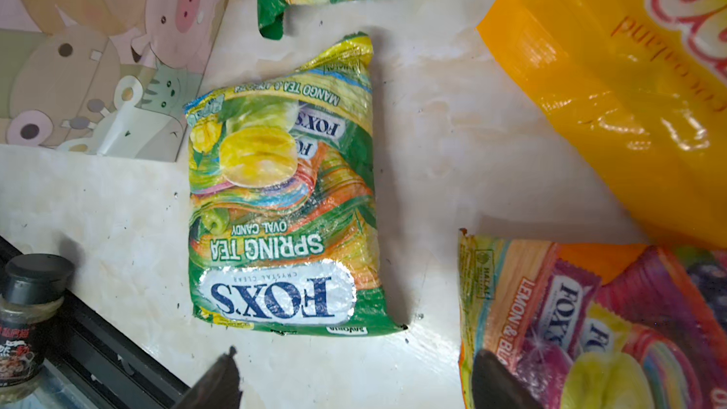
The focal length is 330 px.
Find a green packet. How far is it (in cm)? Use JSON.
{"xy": [283, 210], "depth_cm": 17.1}
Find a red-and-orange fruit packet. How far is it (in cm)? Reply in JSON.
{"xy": [632, 361], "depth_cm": 12.0}
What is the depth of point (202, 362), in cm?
23.5
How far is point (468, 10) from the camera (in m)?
0.175
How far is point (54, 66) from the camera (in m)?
0.148
